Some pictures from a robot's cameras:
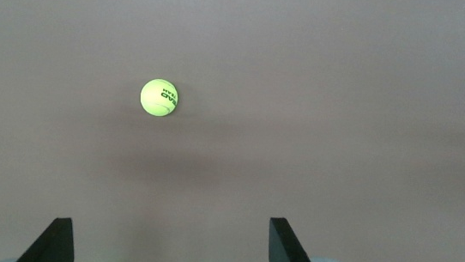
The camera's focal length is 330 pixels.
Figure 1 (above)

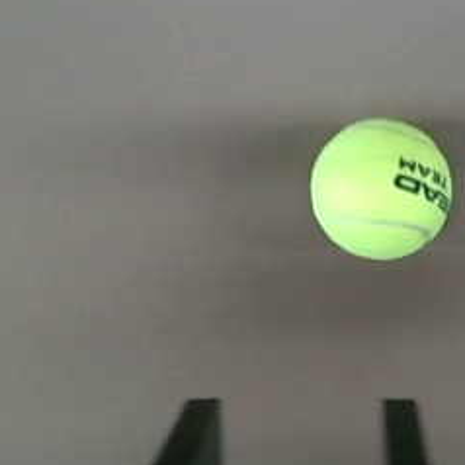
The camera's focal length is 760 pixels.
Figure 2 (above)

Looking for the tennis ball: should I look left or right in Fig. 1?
Left
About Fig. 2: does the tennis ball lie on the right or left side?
Right
